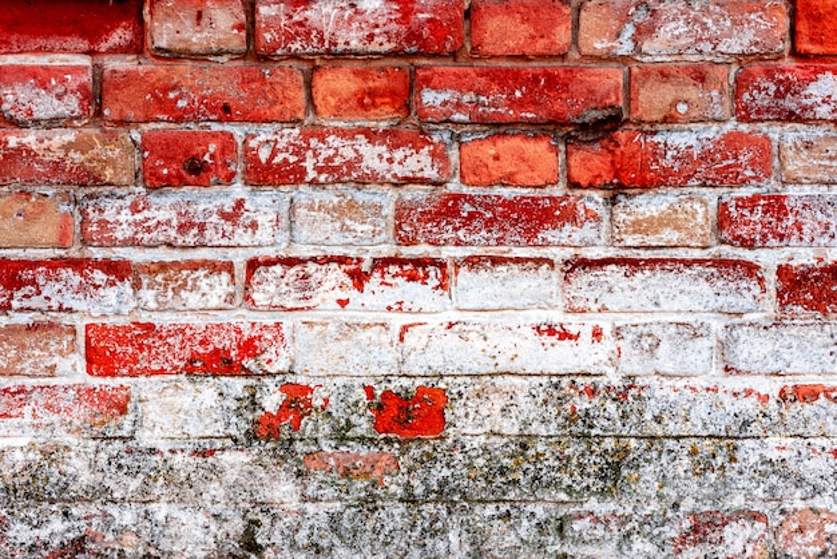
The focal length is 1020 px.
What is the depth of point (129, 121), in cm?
109.5
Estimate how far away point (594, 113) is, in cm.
109.3
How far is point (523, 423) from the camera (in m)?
1.11
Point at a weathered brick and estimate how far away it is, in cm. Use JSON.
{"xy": [504, 348], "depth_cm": 111.1}
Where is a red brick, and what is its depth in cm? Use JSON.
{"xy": [518, 95], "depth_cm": 109.0}
